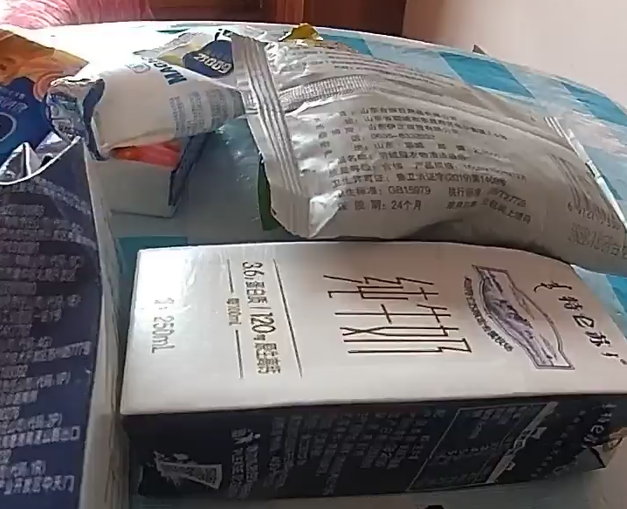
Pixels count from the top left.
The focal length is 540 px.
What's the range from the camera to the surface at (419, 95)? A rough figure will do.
0.17 m from the camera.
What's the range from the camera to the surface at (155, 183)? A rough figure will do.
0.18 m from the camera.
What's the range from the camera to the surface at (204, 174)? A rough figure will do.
0.21 m from the camera.
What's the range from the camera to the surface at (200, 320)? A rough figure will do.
0.11 m from the camera.
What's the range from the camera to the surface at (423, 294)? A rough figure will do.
0.13 m from the camera.
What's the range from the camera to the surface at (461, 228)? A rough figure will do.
0.14 m from the camera.
